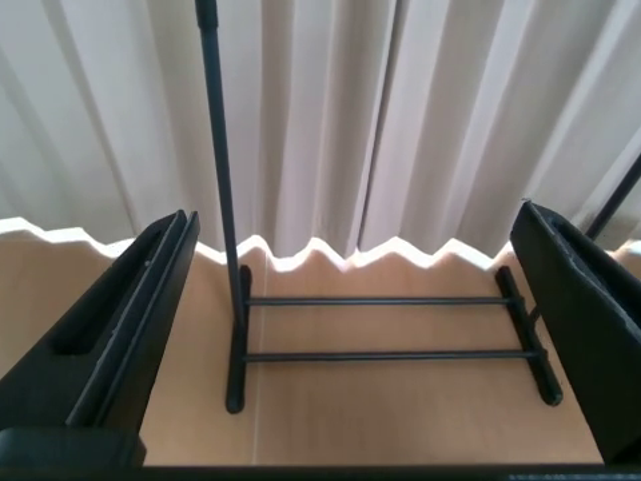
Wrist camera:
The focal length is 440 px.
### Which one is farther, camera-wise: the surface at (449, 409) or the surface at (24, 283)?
In terms of distance to the camera, between the surface at (449, 409) and the surface at (24, 283) the larger belongs to the surface at (24, 283).

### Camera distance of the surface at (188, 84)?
The photo places the surface at (188, 84) at a depth of 0.925m.

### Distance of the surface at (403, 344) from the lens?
The photo places the surface at (403, 344) at a depth of 1.133m.

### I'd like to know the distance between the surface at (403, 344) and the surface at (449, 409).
A string stretched from the surface at (403, 344) to the surface at (449, 409) would measure 0.192m.

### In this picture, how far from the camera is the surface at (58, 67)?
Looking through the camera, the surface at (58, 67) is about 0.906m away.

